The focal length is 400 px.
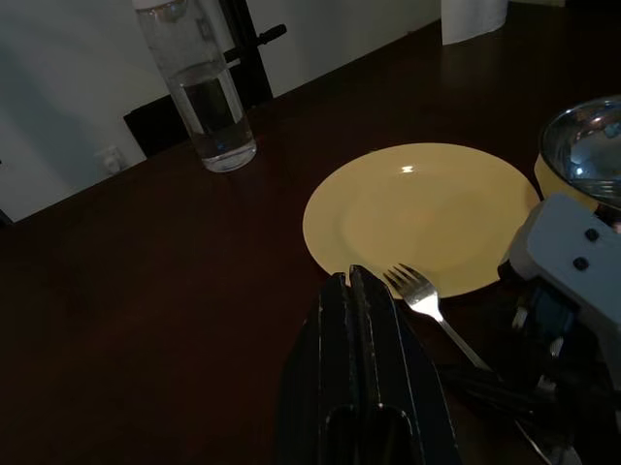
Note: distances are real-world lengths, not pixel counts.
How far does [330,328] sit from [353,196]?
12.46 inches

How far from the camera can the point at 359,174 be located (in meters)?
0.41

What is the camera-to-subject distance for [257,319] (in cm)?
31.3

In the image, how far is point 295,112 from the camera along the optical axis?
571 mm

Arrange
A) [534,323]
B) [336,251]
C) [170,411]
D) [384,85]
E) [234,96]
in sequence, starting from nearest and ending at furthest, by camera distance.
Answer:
1. [534,323]
2. [170,411]
3. [336,251]
4. [234,96]
5. [384,85]

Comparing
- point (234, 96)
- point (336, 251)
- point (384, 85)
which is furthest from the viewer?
point (384, 85)

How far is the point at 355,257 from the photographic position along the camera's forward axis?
334 mm

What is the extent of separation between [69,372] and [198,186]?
0.24 meters

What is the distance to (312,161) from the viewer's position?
18.36 inches

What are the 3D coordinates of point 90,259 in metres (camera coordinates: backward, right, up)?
(-0.420, -0.240, -0.028)

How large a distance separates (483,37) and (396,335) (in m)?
0.70

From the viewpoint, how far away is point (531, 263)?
0.17 meters

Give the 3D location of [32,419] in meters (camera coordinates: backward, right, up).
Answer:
(-0.291, -0.209, -0.139)

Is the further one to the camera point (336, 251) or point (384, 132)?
point (384, 132)

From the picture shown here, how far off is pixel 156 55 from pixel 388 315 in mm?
421

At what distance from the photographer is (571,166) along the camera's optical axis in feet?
0.94

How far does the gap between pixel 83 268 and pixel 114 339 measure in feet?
0.39

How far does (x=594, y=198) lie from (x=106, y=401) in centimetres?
37.0

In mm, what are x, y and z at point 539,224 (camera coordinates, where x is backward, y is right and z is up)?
(-179, 103, 4)

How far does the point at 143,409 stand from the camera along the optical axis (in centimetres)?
27.8

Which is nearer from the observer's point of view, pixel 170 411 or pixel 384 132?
pixel 170 411

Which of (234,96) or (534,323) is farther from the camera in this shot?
(234,96)

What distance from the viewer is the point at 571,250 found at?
17.3 cm
